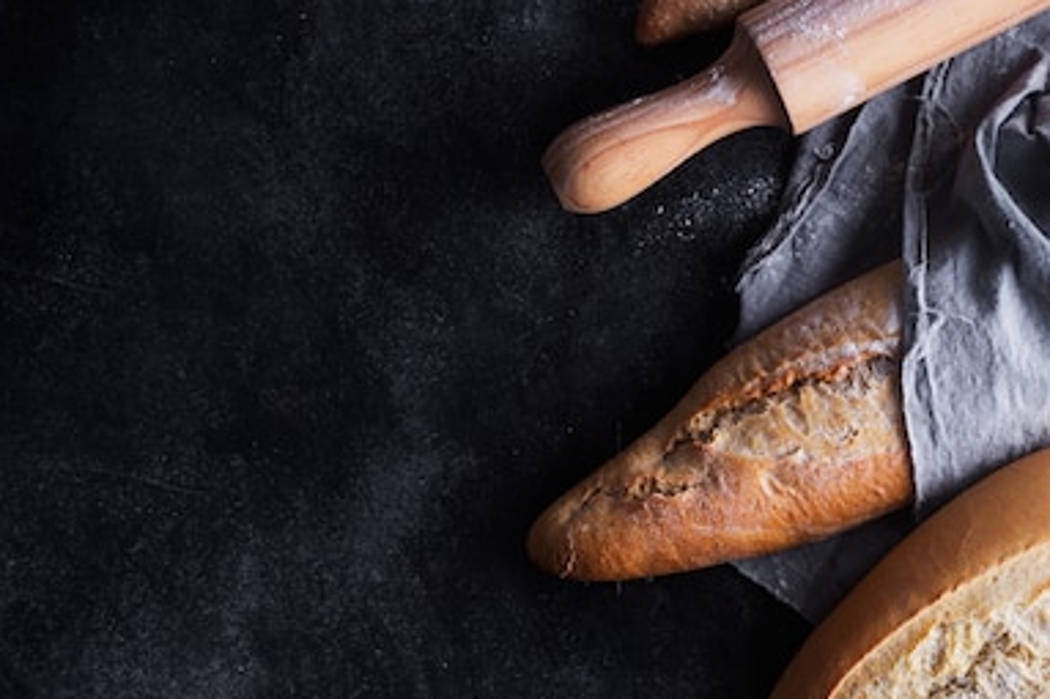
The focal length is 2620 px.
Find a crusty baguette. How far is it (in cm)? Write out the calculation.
Pixel: (752, 450)
Endpoints: (557, 574), (900, 354)
Size in pixels = sqrt((900 - 557)^2 + (574 - 354)^2) = 407 px
True size ≈ 15.0 cm
Distance from the camera = focal length * true size / size in pixels = 2620 * 15.0 / 407 = 96.6 cm
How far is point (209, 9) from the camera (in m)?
1.018
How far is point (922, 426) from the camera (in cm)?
96.0
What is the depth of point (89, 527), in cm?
101.6
